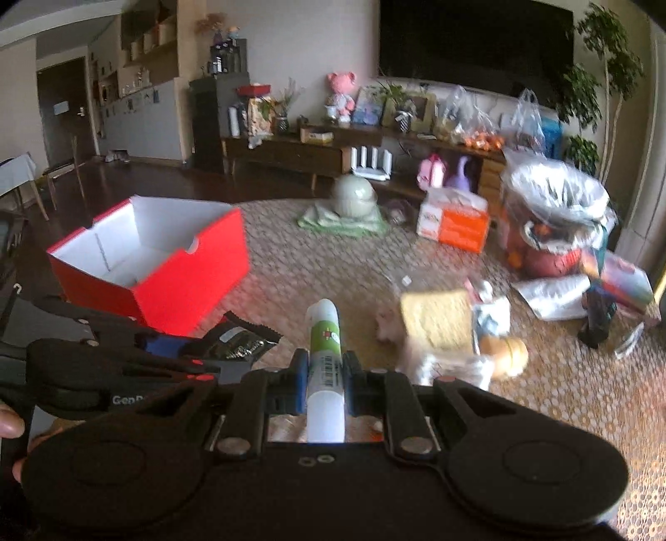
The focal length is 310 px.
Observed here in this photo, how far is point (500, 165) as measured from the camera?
1.33 meters

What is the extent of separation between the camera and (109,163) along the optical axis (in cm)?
357.3

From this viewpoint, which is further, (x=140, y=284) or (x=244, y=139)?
(x=244, y=139)

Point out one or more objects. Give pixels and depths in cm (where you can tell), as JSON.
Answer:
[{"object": "green-white tube", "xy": [326, 333]}, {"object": "bread bag", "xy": [437, 321], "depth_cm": 31.1}, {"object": "open red box", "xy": [167, 258]}]

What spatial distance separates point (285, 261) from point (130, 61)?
4.33 meters

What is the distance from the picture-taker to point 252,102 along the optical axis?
2.06m

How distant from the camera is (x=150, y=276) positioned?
29.4cm

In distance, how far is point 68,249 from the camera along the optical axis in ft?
1.28

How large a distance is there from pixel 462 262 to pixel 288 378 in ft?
1.61

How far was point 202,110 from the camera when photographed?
2288 millimetres

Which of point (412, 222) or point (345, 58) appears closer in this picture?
point (412, 222)

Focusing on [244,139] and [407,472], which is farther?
[244,139]

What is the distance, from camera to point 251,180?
2397 mm

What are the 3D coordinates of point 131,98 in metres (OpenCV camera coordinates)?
(-2.456, -2.330, 2.810)

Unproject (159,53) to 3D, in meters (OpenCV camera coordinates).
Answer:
(-1.902, -2.627, 2.412)

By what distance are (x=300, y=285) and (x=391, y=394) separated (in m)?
0.38

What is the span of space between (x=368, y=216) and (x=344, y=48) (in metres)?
1.86

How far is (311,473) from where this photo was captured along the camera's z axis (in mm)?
50
